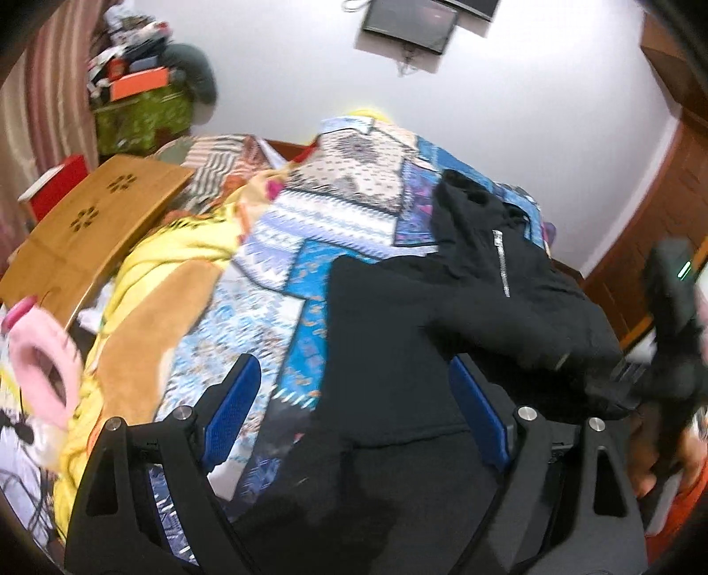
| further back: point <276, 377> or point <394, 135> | point <394, 135> |
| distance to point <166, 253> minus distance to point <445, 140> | -101.1 centimeters |
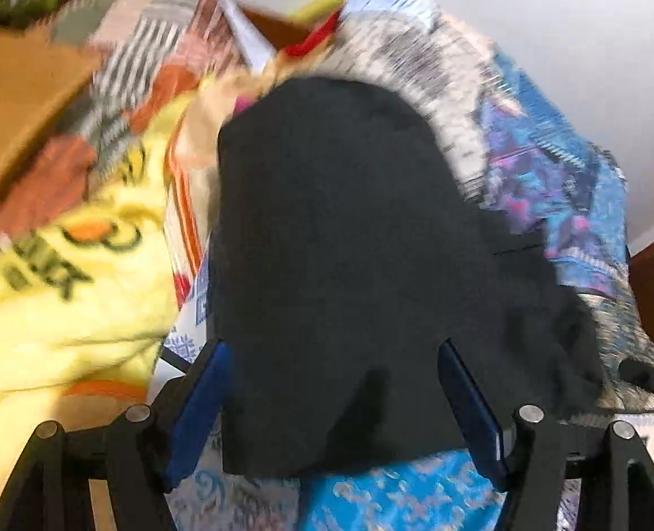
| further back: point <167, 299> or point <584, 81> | point <584, 81> |
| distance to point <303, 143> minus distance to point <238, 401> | 4.3 centimeters |
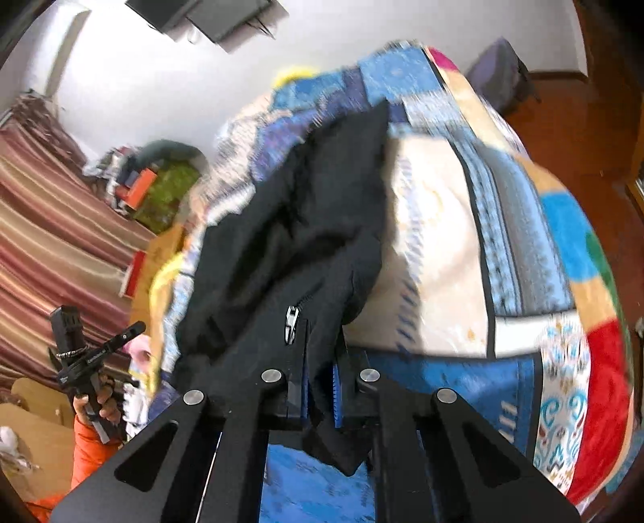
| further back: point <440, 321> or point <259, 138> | point <259, 138> |
